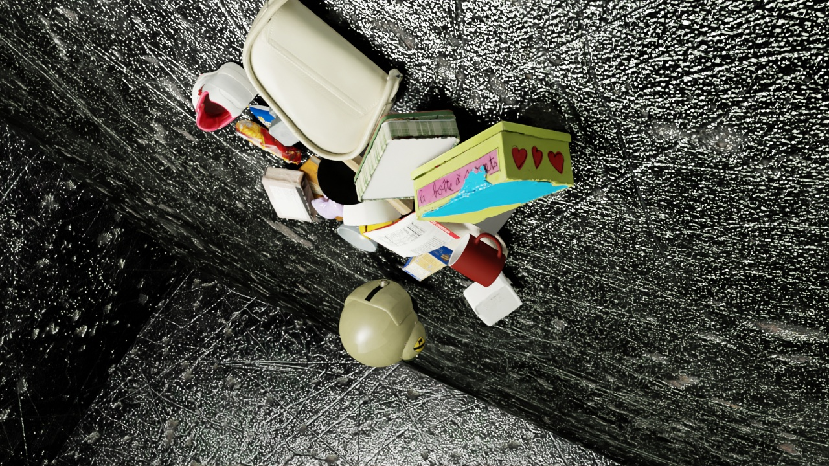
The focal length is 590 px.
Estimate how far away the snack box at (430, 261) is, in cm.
136.3
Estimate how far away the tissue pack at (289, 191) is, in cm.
136.3
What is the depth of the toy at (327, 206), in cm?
134.1
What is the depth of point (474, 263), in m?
1.078
